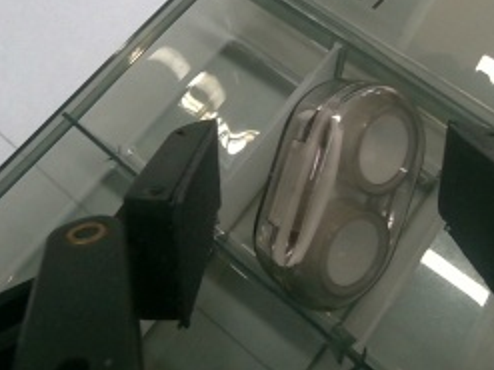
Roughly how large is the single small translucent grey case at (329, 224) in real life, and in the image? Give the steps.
Actual span ≈ 6.3 cm
Edge pixels: (306, 304), (372, 82)
Span in the image = √((372 - 306)² + (304 - 82)²) = 232 px
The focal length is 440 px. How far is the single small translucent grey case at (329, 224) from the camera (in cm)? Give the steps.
Depth = focal length · actual span / span in the image = 440 · 6.3 / 232 = 11.9 cm
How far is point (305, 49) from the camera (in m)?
0.168
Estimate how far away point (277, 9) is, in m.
0.141
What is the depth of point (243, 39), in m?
0.171
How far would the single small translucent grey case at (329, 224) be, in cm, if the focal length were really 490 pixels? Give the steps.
Depth = focal length · actual span / span in the image = 490 · 6.3 / 232 = 13.3 cm
